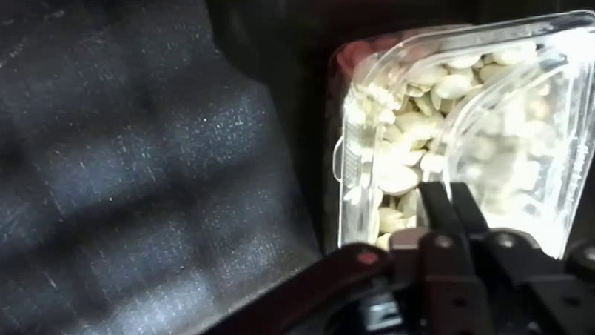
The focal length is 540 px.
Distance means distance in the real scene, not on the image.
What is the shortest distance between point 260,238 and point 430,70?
12.3cm

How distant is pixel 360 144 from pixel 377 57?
0.040 metres

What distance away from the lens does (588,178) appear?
409mm

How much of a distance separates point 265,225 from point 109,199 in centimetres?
7.9

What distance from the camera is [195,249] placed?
0.270 m

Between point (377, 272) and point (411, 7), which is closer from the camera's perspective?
point (377, 272)

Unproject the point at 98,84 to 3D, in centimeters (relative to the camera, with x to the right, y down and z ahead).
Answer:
(-7.5, -3.1, 21.3)

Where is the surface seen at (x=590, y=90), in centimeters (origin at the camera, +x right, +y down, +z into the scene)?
(13.8, -3.6, 24.5)

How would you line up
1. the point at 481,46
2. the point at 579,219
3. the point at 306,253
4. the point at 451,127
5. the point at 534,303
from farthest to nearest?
the point at 579,219
the point at 306,253
the point at 451,127
the point at 481,46
the point at 534,303

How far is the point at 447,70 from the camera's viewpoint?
0.769 feet

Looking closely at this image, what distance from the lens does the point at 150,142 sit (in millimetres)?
233

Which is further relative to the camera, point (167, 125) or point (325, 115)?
point (325, 115)

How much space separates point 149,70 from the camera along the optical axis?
0.716 feet

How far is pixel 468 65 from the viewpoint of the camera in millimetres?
235

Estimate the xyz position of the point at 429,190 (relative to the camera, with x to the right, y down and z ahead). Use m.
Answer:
(0.039, 0.007, 0.158)

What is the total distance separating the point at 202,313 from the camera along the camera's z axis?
0.956 feet

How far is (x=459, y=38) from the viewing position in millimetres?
215

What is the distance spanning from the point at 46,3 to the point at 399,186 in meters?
0.165

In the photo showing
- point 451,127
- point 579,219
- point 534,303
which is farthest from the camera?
point 579,219

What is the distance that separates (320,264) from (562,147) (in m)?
0.199

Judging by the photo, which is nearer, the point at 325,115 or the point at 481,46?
the point at 481,46

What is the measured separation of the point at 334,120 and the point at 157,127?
0.080 metres

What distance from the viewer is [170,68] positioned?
221 millimetres
